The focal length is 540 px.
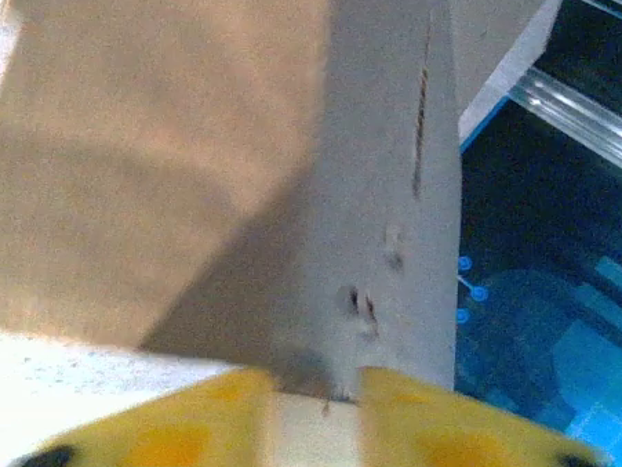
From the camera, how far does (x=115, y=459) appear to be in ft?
0.209

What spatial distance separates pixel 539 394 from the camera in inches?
25.31

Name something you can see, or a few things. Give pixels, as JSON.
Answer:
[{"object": "paper box", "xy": [186, 143]}]

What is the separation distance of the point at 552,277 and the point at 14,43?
2.170 feet

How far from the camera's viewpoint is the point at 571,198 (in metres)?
0.697

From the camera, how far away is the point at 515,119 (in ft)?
2.432

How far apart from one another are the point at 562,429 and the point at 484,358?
11.1cm

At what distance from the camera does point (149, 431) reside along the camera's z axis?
71 millimetres

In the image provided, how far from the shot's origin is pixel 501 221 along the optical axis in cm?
70.6

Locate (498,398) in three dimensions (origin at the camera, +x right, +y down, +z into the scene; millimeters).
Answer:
(222, 195, 649)

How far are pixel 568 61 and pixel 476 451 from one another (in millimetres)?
711

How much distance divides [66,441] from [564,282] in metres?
0.697

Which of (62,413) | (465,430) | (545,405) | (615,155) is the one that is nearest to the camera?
(465,430)

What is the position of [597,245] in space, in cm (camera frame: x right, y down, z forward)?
(36.1, 1.4, 67.6)

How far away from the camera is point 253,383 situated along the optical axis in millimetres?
83

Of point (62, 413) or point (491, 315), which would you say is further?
point (491, 315)

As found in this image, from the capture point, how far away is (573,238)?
683 mm

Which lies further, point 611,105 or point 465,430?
point 611,105
